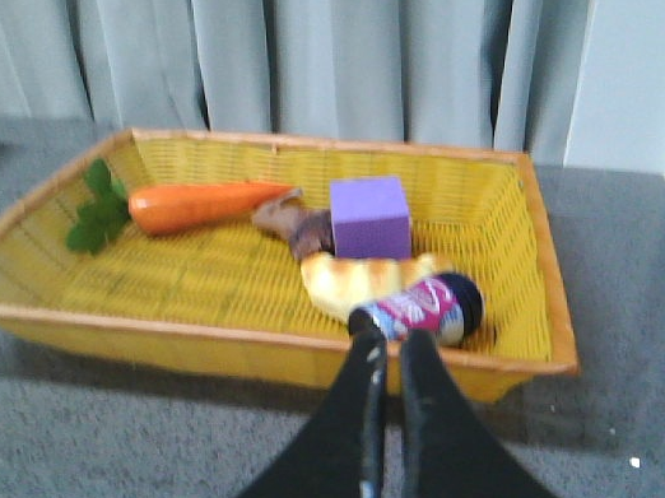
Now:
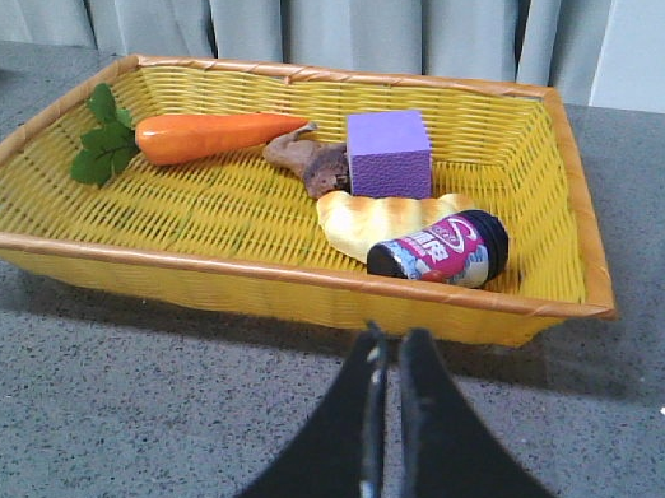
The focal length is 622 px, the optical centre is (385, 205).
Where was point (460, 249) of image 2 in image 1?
[436, 310]
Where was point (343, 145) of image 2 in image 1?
[327, 211]
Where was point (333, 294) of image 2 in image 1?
[313, 355]
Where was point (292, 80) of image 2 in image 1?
[279, 151]
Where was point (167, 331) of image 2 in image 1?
[155, 393]
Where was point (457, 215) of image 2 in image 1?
[434, 278]
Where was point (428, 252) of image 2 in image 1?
[405, 314]
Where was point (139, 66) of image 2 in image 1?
[134, 141]
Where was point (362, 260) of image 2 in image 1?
[344, 321]
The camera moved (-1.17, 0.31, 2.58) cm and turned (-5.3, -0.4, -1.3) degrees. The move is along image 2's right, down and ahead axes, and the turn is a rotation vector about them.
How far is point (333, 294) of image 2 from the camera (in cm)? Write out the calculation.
In image 1: (313, 355)
Lens distortion: small
Without the rotation = (313, 355) rotated by (5.3, 0.4, 1.3) degrees = (316, 294)
Disparity in x = 316 - 333 = -17 px
Pixels from centre = 316 - 385 = -69 px
Depth = (focal length * move right - pixels from centre * move ahead) / disparity = (622 * (-1.17) - (-69) * 2.58) / (-17) = (-727.74 - (-178.02)) / (-17) = -549.72 / (-17) = 32.3 cm
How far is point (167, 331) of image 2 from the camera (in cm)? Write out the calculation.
In image 1: (155, 393)
Lens distortion: small
Without the rotation = (155, 393) rotated by (5.3, 0.4, 1.3) degrees = (162, 326)
Disparity in x = 162 - 167 = -5 px, too small to triangulate
Depth ~ 38.3 cm
